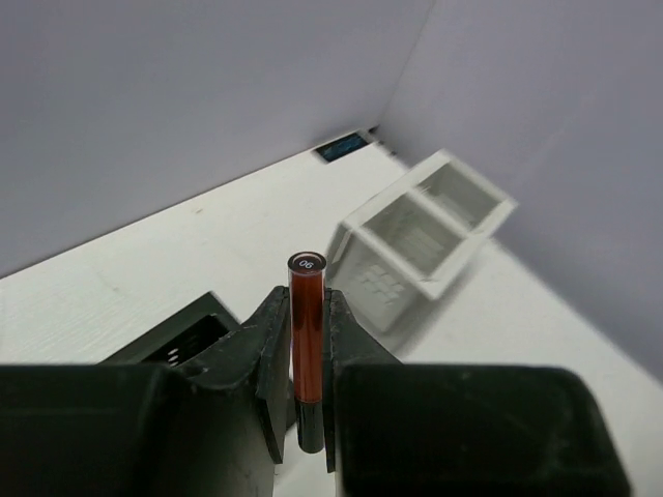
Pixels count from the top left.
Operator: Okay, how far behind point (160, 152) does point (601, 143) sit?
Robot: 8.6cm
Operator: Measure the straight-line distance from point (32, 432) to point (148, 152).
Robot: 42.0cm
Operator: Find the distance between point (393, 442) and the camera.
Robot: 3.0cm
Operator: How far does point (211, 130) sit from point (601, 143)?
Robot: 47.2cm
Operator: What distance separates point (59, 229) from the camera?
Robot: 39.2cm
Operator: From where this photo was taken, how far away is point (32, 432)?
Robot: 3.0cm
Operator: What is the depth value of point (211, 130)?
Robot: 44.5cm
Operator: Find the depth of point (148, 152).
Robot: 40.4cm
